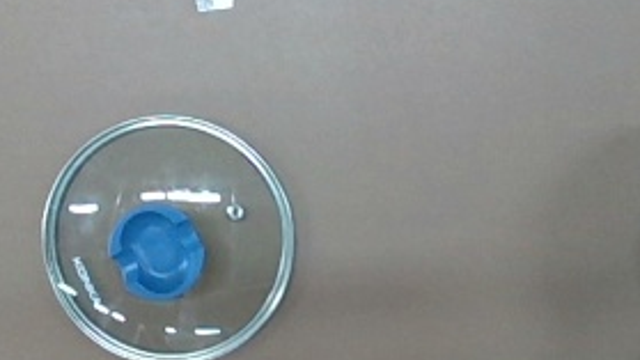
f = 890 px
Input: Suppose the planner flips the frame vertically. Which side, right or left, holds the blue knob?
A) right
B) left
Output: B)
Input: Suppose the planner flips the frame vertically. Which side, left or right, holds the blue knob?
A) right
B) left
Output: B)
